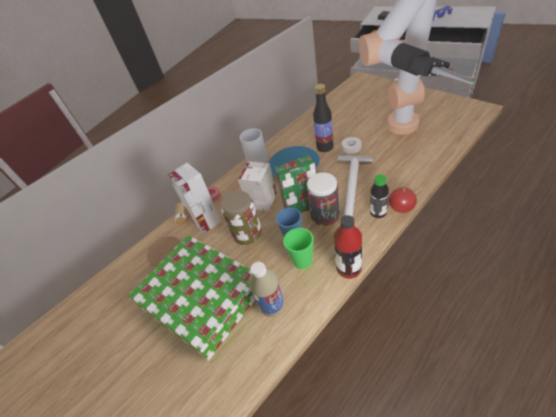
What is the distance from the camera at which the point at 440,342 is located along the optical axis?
1.393 m

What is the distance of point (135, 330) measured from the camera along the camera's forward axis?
87.2 cm

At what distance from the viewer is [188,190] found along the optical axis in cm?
93.1

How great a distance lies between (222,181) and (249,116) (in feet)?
1.515

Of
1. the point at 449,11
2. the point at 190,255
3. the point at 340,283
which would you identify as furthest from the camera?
the point at 449,11

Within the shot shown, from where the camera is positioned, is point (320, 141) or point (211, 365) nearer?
point (211, 365)

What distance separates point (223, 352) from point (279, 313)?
0.502 ft

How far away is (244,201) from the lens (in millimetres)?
912

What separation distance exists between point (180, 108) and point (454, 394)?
1.435 meters

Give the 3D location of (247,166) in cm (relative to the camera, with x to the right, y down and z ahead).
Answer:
(-9.1, -12.4, 103.2)

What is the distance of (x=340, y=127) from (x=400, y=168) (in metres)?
0.305

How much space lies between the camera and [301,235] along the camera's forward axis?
0.897 meters

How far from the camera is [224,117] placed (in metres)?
1.437

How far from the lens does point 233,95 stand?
1.421 m

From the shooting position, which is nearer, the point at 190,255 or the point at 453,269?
the point at 190,255

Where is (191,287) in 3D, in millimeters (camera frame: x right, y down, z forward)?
(-213, 193, 863)

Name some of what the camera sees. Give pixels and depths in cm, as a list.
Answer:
- bottle (348, 248): 77.7 cm
- box (295, 182): 95.1 cm
- cup (298, 243): 91.5 cm

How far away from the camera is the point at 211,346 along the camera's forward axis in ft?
2.554
